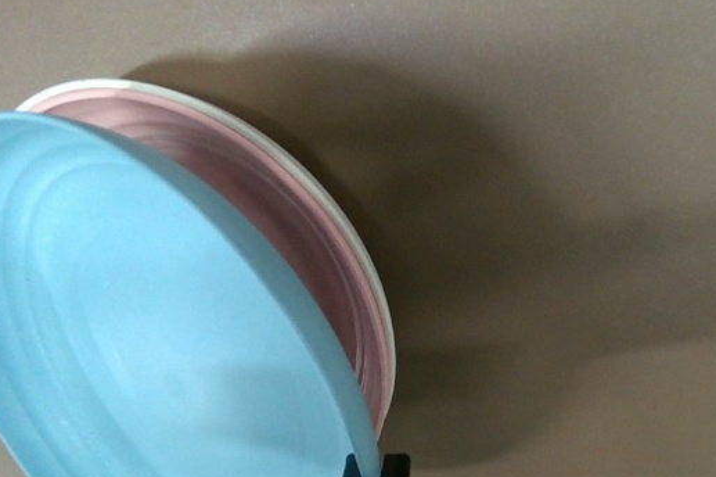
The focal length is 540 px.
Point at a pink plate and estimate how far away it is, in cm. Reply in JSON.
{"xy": [200, 136], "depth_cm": 17.5}
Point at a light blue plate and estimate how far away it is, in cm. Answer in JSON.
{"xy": [159, 372], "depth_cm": 19.6}
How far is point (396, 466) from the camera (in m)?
0.15
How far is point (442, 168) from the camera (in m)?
0.19
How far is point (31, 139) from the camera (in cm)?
14.9
